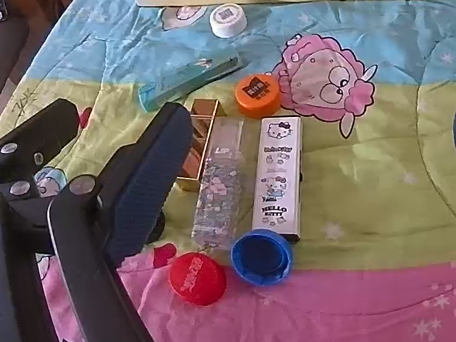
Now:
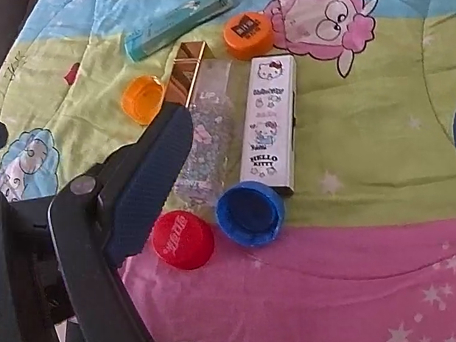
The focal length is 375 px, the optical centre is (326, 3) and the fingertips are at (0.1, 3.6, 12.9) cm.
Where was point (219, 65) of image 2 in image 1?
[231, 123]
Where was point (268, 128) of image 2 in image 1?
[277, 183]
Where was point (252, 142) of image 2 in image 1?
[264, 195]
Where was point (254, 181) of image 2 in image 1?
[265, 229]
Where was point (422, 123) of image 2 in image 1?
[415, 179]
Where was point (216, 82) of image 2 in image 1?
[229, 139]
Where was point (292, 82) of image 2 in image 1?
[299, 141]
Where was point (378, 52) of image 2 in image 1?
[376, 116]
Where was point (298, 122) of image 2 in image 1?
[305, 178]
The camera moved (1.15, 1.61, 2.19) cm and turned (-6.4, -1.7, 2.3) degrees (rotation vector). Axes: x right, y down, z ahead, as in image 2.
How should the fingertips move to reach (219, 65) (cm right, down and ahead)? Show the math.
Match in image 1: (231, 123)
Lens distortion: small
Corrected for the turn = (231, 123) rotated by (6.4, 1.7, -2.3) degrees = (249, 81)
Parallax in x = 249 − 219 = 30 px
Pixels from centre = 249 − 326 = -77 px
Depth = (focal length × move right − pixels from centre × move ahead) / parallax = (375 × 1.15 − (-77) × 2.19) / 30 = (431.25 − (-168.63)) / 30 = 599.88 / 30 = 20.0 cm
Right of the camera ≈ -5.9 cm
Down from the camera ≈ 3.4 cm
From the fingertips = (right, down, depth) − fingertips = (-5.9, 3.4, 20.0) − (0.1, 3.6, 12.9) = (-6.0, -0.2, 7.1) cm
Between the fingers? no
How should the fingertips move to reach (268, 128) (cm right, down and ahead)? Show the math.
Match in image 1: (277, 183)
Lens distortion: large, but it has little effect on this depth
Corrected for the turn = (277, 183) rotated by (6.4, 1.7, -2.3) degrees = (296, 135)
Parallax in x = 296 − 268 = 28 px
Pixels from centre = 296 − 326 = -30 px
Depth = (focal length × move right − pixels from centre × move ahead) / parallax = (375 × 1.15 − (-30) × 2.19) / 28 = (431.25 − (-65.7)) / 28 = 496.95 / 28 = 17.7 cm
Right of the camera ≈ -2.9 cm
Down from the camera ≈ 6.3 cm
From the fingertips = (right, down, depth) − fingertips = (-2.9, 6.3, 17.7) − (0.1, 3.6, 12.9) = (-3.0, 2.7, 4.8) cm
Between the fingers? no
